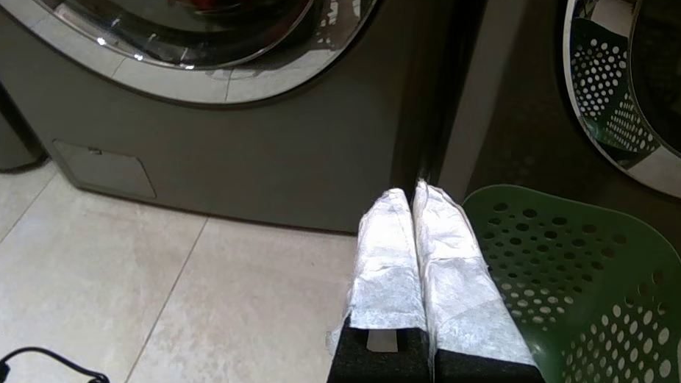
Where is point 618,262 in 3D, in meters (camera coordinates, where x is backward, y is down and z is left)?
(-0.596, 0.093, -0.367)

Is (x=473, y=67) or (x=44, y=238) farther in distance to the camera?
(x=44, y=238)

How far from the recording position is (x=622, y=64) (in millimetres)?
486

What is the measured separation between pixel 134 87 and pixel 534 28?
525mm

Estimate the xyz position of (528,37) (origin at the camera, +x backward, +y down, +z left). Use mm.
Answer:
(-506, -165, -202)

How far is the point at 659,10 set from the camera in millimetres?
438

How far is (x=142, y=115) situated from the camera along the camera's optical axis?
74.5 cm

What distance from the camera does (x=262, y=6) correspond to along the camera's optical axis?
0.599 metres

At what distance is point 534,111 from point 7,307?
887mm

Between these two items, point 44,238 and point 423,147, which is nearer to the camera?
point 423,147

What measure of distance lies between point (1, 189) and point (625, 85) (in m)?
1.100

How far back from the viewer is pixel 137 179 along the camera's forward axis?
88.1cm

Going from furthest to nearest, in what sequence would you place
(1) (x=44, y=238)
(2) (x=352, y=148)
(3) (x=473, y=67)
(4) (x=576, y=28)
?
(1) (x=44, y=238), (2) (x=352, y=148), (3) (x=473, y=67), (4) (x=576, y=28)

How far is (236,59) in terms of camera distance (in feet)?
2.046

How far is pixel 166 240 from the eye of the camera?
90.4 centimetres

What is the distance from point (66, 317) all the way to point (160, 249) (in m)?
0.185

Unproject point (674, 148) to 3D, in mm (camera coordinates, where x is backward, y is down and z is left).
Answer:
(-536, -51, -396)

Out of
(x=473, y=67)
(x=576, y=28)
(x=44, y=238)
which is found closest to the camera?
(x=576, y=28)

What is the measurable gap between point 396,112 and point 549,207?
237 mm

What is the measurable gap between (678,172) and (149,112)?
2.400 ft

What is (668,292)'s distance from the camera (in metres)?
0.526

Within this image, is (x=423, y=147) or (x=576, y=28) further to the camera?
(x=423, y=147)

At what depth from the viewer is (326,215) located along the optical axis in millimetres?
859
